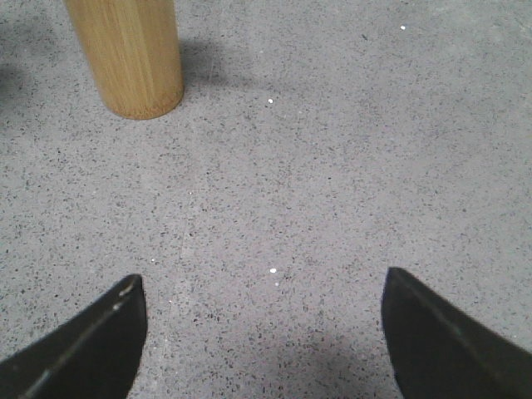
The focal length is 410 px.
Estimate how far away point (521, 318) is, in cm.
30.6
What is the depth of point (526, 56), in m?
0.479
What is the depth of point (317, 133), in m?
0.390
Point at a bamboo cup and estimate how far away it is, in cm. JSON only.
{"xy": [128, 36], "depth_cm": 30.0}
